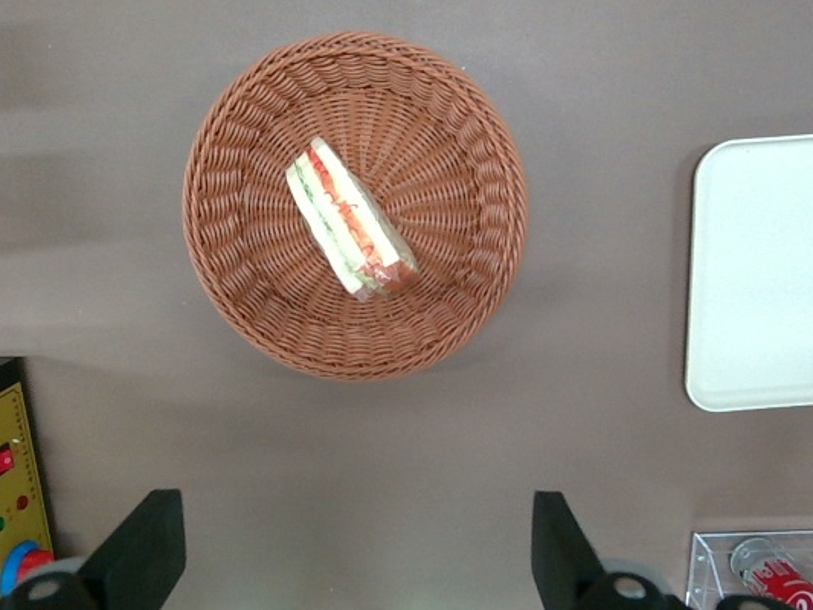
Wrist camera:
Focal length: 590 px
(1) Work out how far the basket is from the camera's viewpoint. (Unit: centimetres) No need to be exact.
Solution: ~54 cm
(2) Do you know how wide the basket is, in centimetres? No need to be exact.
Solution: ~29 cm
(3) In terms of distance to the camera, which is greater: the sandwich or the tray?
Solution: The tray
